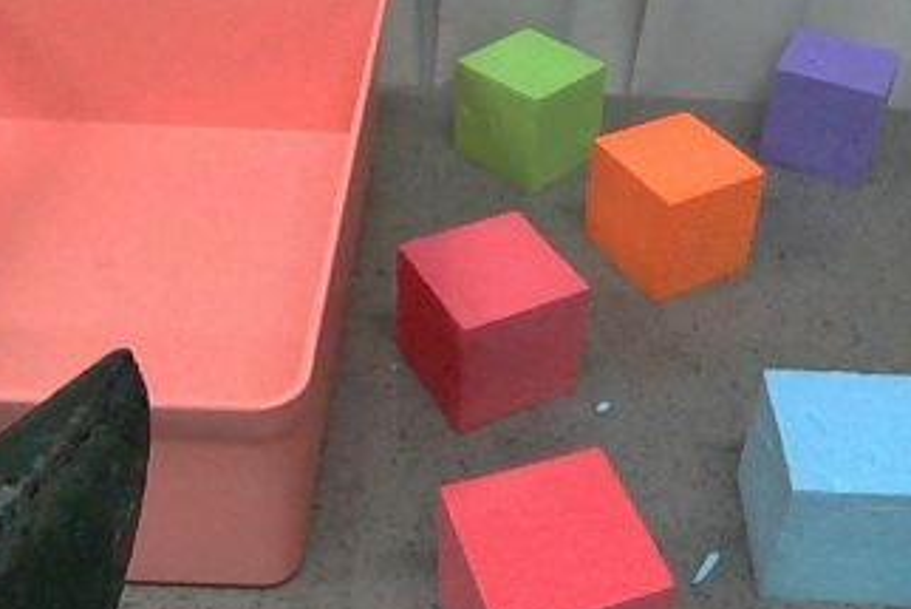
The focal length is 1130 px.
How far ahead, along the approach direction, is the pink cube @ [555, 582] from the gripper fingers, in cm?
16.4
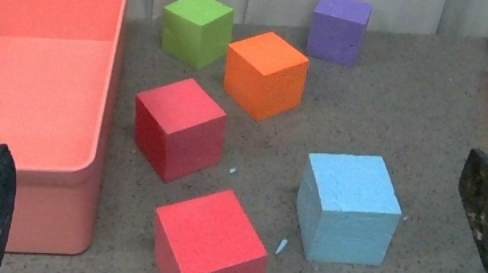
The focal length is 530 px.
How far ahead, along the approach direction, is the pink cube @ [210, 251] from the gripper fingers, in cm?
16.6
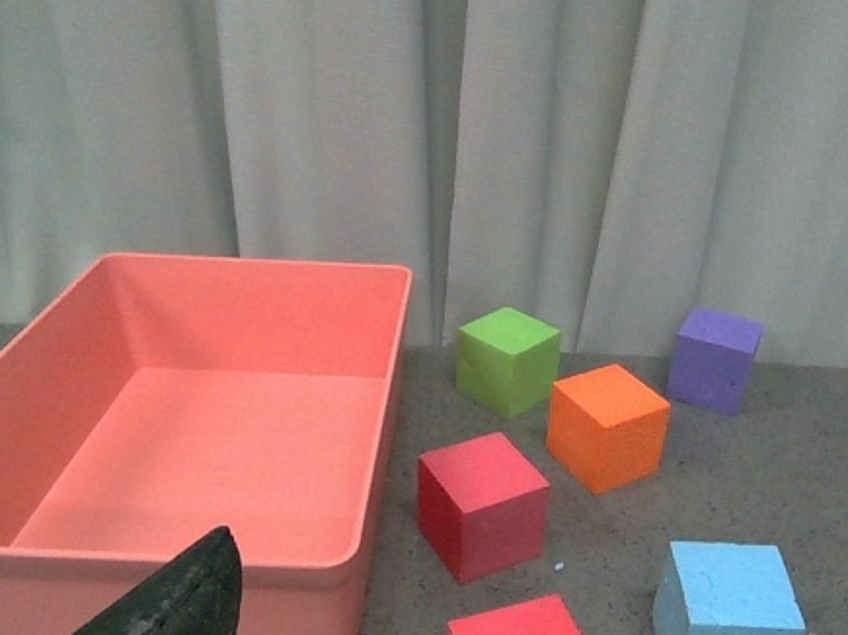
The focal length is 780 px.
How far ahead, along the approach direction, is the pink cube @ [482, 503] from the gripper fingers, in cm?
28.9
